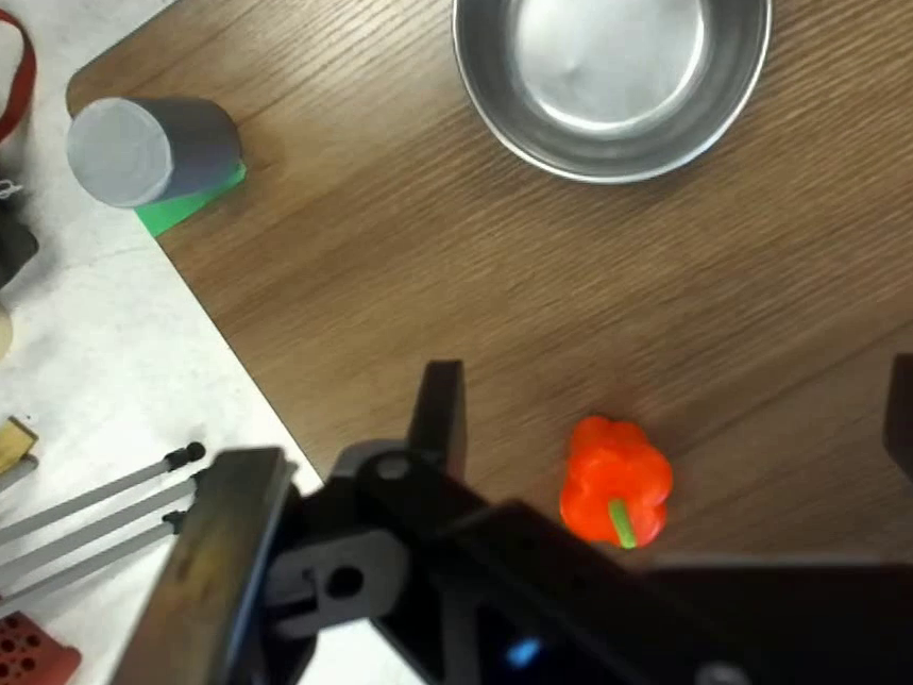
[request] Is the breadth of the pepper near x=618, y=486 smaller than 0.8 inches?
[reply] no
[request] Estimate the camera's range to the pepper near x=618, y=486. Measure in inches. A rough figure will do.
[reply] 13 inches
